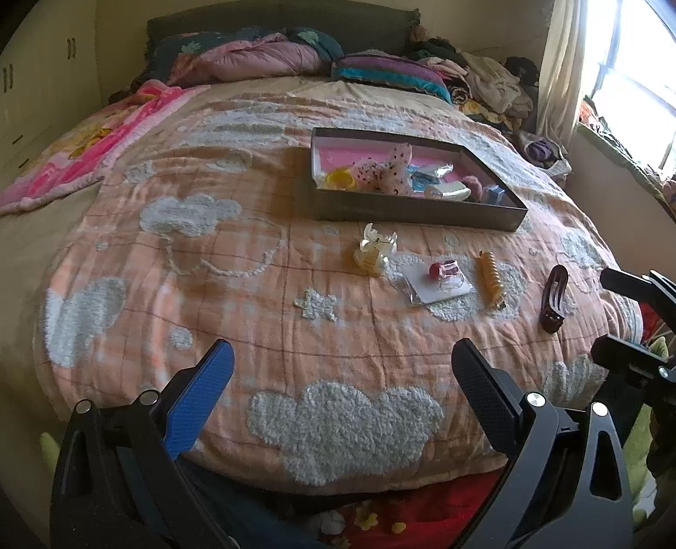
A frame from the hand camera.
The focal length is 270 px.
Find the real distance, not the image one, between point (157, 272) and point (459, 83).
around 1.907m
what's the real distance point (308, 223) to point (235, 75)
around 1.227m
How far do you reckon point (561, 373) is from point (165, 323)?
around 0.410m
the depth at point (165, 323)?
around 0.198m
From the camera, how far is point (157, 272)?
around 0.227m
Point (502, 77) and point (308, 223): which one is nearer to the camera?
point (308, 223)
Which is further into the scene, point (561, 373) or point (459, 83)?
point (459, 83)
